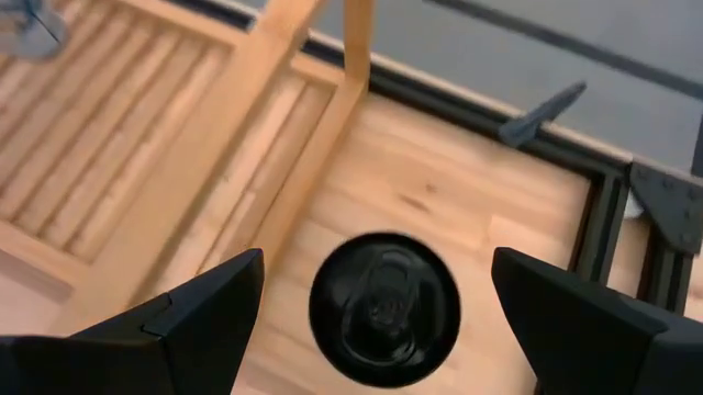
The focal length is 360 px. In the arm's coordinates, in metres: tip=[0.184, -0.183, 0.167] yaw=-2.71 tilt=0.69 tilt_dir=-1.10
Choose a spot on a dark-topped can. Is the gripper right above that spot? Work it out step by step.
Dark-topped can: pixel (383, 309)
Spot straight below the gripper: (378, 273)
Offset right in the image ≈ 0.001 m
Offset up in the image ≈ -0.014 m
Image right, in the arm's axes = (cos(yaw), sin(yaw)) = (cos(-2.71), sin(-2.71)) = (-0.908, -0.418)
Image up, in the arm's axes = (-sin(yaw), cos(yaw)) = (0.418, -0.908)
Move = offset right · image right + offset up · image up = 0.001 · (-0.908, -0.418) + (-0.014) · (0.418, -0.908) = (-0.007, 0.012) m
New position = tip + move = (0.184, -0.183) + (-0.007, 0.012) = (0.177, -0.171) m
Length of the move = √((-0.007)² + 0.012²) = 0.014 m
Lined up (within 0.02 m)? 0.014 < 0.02, so yes
